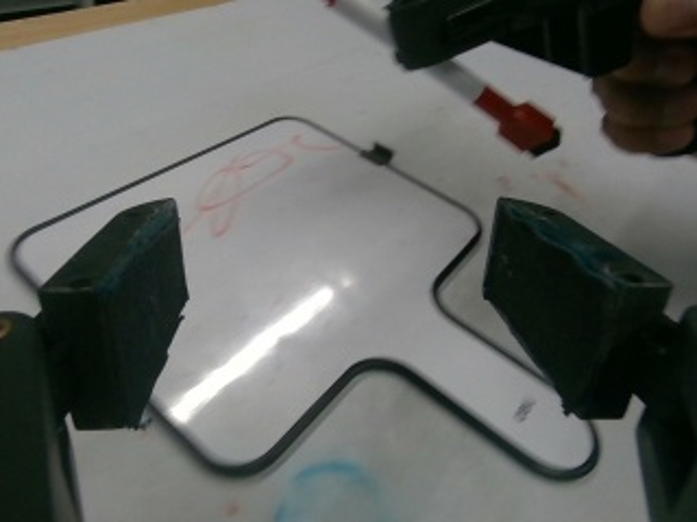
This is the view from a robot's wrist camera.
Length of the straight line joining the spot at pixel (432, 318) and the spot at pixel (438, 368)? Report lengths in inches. I'd say 1.1 inches.
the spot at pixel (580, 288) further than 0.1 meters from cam no
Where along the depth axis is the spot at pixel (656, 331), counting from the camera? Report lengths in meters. The spot at pixel (656, 331) sits about 0.079 meters away.
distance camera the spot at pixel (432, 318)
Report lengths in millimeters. 226 millimeters.
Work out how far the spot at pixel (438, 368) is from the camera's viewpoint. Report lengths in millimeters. The depth is 206 millimeters.
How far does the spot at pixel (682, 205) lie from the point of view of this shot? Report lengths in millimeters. Somewhere near 352 millimeters.
